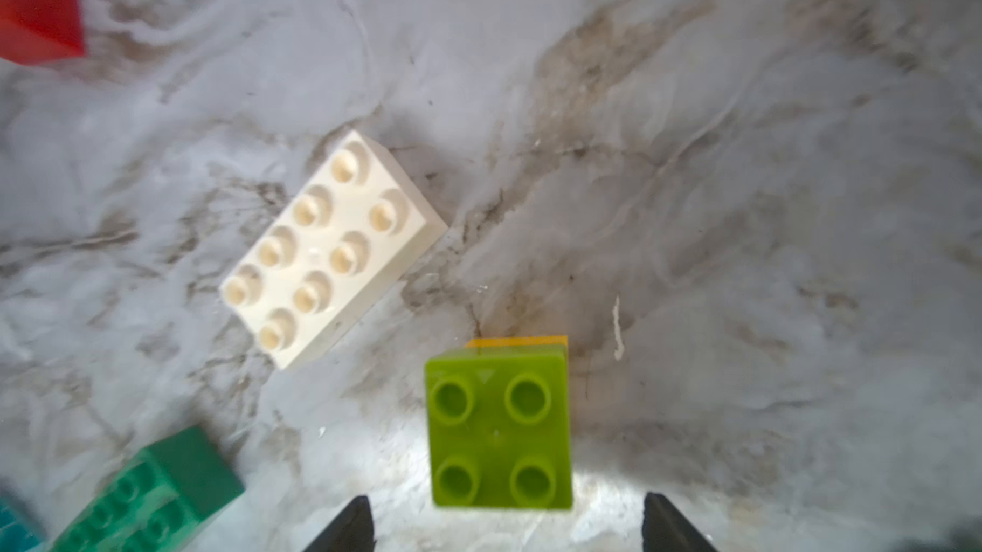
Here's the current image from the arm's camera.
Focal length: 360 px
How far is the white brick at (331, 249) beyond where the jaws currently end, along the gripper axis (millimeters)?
Roughly 34 mm.
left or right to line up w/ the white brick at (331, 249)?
Left.
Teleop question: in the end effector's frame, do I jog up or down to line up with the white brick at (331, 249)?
Up.
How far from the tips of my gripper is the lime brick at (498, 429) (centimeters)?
Roughly 3.2 cm.
